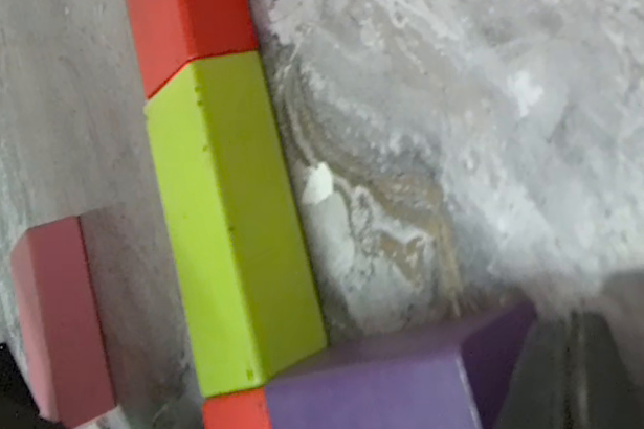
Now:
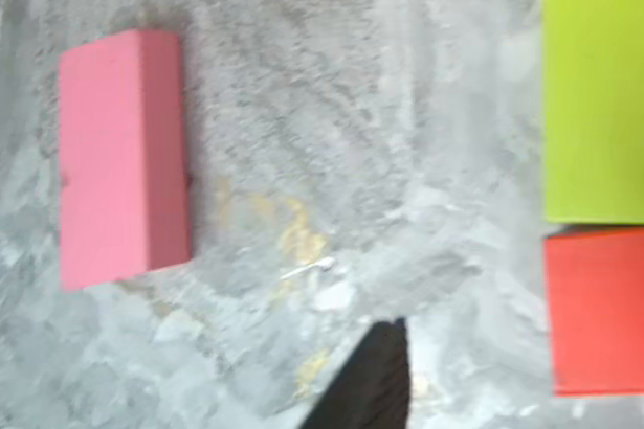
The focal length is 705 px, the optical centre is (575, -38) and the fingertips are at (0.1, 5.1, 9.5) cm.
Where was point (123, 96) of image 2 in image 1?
[30, 288]
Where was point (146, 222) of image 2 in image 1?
[53, 386]
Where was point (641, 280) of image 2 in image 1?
out of view
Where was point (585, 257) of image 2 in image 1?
out of view
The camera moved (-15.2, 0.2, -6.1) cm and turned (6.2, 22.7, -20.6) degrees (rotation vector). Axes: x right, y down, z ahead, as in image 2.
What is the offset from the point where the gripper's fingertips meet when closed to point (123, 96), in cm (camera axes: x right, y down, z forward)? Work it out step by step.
Same point in image 1: (30, 288)
Lens distortion: small
With the camera's turn undone = (30, 288) rotated by (-6.2, -22.7, 20.6) degrees = (-944, 193)
Shift in x = -944 - 123 = -1067 px
Pixels from centre = -944 - 575 = -1519 px
Depth = (focal length * move right - pixels from centre * move ahead) / shift = (705 * (-15.2) - (-1519) * (-6.1)) / (-1067) = (-10716 - 9265.9) / (-1067) = -19981.9 / (-1067) = 18.7 cm
Right of the camera ≈ -12.0 cm
Down from the camera ≈ 3.3 cm
From the fingertips = (right, down, depth) - fingertips = (-12.0, 3.3, 18.7) - (0.1, 5.1, 9.5) = (-12.1, -1.8, 9.2) cm
Would closing now pinch that exact spot? no
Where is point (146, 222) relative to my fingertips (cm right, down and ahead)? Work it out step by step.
Same point in image 1: (53, 386)
Lens distortion: small
With the camera's turn undone = (53, 386) rotated by (-6.2, -22.7, 20.6) degrees = (-999, 379)
Shift in x = -999 - 146 = -1145 px
Pixels from centre = -999 - 575 = -1574 px
Depth = (focal length * move right - pixels from centre * move ahead) / shift = (705 * (-15.2) - (-1574) * (-6.1)) / (-1145) = (-10716 - 9601.4) / (-1145) = -20317.4 / (-1145) = 17.7 cm
Right of the camera ≈ -10.8 cm
Down from the camera ≈ 6.1 cm
From the fingertips = (right, down, depth) - fingertips = (-10.8, 6.1, 17.7) - (0.1, 5.1, 9.5) = (-10.9, 1.0, 8.2) cm
Would closing now pinch that exact spot? no
